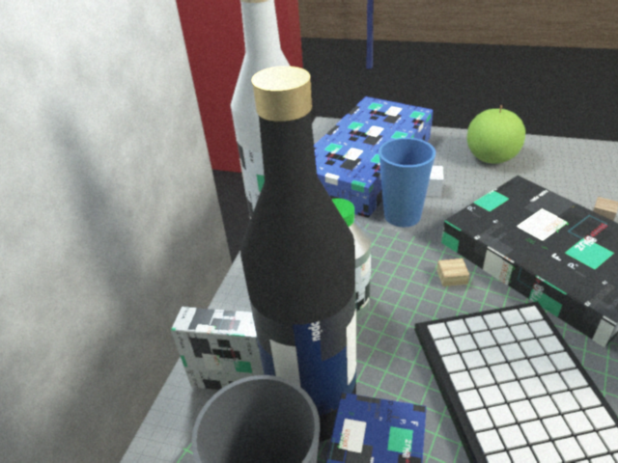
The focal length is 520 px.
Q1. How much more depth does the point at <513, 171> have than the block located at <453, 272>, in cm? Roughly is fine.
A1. 17

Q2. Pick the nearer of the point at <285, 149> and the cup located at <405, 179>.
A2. point at <285, 149>

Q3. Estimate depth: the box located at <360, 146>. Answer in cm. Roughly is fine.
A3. 71

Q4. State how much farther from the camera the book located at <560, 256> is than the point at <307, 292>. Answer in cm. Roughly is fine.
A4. 22

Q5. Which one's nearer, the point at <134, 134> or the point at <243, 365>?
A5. point at <243, 365>

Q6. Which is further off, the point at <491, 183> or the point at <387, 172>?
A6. point at <491, 183>

